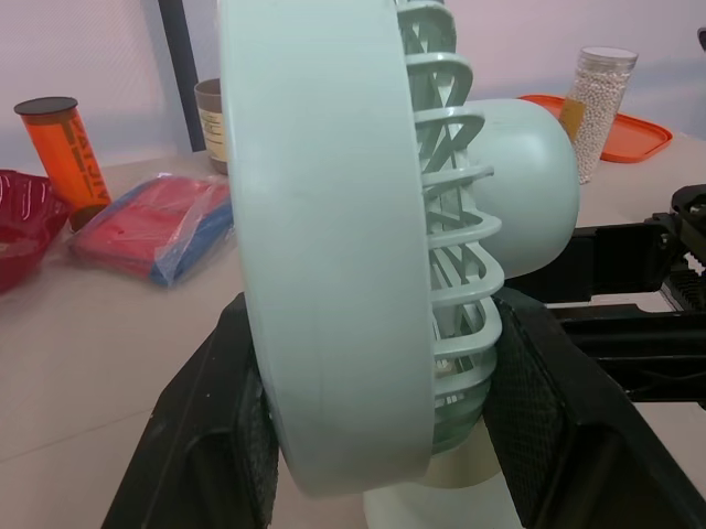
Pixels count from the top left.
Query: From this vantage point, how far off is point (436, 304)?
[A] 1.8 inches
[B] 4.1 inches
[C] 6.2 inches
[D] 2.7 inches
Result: D
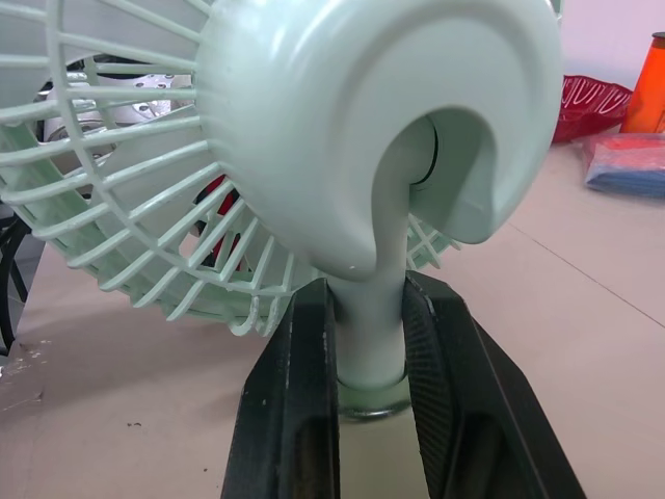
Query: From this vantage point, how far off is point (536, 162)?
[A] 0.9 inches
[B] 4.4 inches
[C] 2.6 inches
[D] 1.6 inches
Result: C
